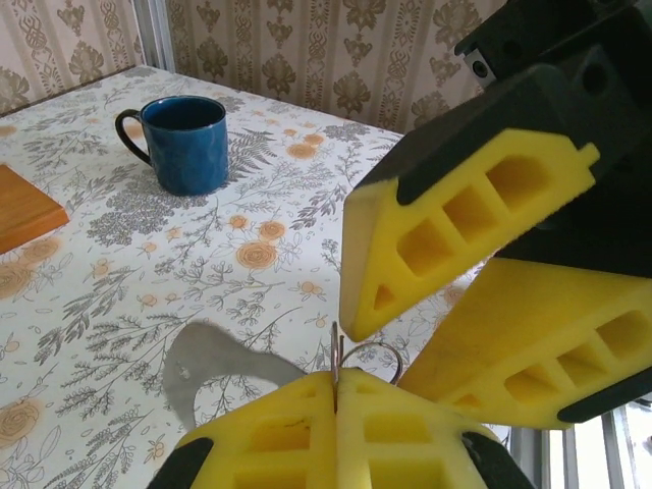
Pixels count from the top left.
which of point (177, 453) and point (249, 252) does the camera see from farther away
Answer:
point (249, 252)
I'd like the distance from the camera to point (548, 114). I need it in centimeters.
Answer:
7.6
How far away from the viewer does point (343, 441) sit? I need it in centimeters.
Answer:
6.2
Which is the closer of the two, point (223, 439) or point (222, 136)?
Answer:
point (223, 439)
